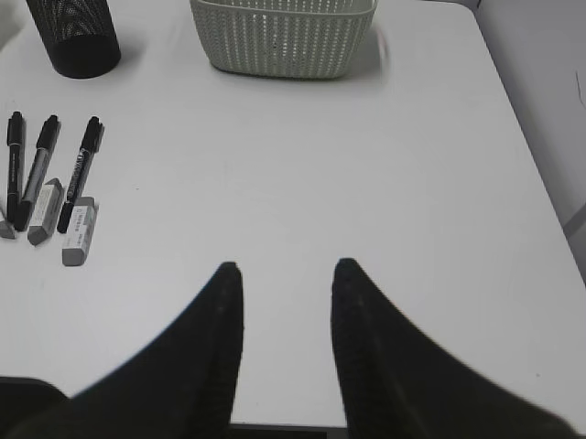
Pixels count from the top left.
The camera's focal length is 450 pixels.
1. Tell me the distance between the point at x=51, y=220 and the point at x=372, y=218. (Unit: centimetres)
Looks like 27.2 cm.
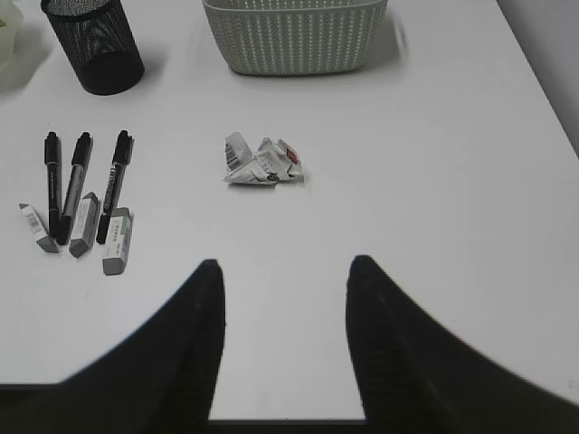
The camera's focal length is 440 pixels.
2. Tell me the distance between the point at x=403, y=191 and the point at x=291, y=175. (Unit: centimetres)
Looks like 10.3 cm.
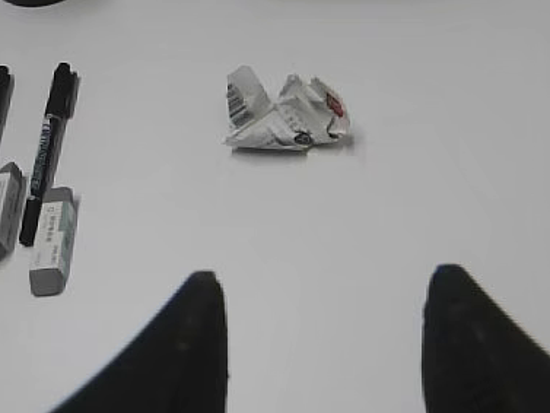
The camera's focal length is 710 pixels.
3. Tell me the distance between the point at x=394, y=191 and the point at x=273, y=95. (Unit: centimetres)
Looks like 10.6 cm.
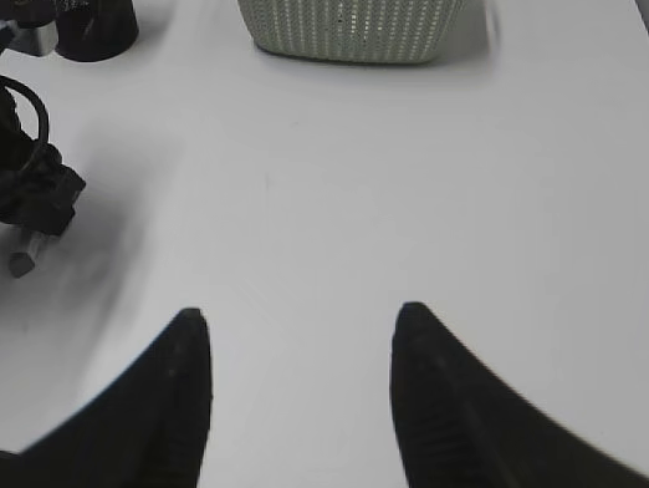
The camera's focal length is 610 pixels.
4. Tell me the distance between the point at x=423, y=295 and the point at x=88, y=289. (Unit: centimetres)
Looks like 20.6 cm.
